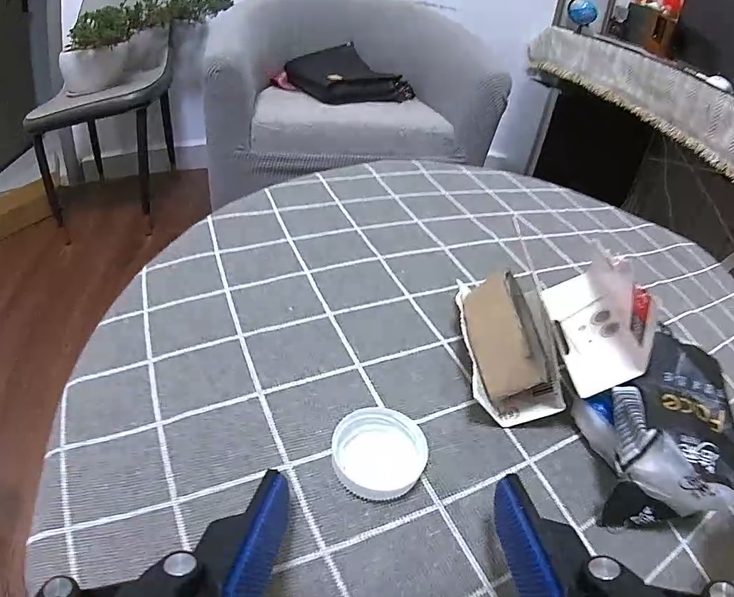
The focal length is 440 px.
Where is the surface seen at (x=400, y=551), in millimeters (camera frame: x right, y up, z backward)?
(10, -76, -117)

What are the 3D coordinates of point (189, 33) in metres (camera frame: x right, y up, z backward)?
(-0.609, 0.938, -1.216)

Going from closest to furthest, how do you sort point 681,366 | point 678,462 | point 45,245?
1. point 678,462
2. point 681,366
3. point 45,245

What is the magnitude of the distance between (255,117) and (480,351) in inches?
36.77

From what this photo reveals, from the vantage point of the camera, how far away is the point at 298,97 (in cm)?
108.2

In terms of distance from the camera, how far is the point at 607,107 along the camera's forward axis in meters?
1.281

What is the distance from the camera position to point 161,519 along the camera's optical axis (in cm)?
11.5

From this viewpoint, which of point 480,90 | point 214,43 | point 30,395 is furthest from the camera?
point 480,90

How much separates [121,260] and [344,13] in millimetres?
1015

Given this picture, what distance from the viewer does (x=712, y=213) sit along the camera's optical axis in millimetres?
1095

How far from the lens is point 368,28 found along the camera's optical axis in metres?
1.231

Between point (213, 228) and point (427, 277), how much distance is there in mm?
125

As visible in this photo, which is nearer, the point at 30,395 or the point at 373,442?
the point at 373,442

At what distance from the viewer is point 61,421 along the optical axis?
0.445ft

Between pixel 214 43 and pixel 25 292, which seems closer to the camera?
pixel 214 43

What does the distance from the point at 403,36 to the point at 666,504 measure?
1403mm

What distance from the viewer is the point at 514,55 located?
143.1 centimetres

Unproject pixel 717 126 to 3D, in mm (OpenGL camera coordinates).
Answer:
(770, 435, -696)

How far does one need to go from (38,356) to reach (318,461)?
100.3 centimetres

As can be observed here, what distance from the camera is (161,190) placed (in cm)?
140.0

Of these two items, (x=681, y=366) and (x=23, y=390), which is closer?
(x=681, y=366)

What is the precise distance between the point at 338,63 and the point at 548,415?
1264 millimetres

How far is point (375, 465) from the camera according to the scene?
13.3 cm
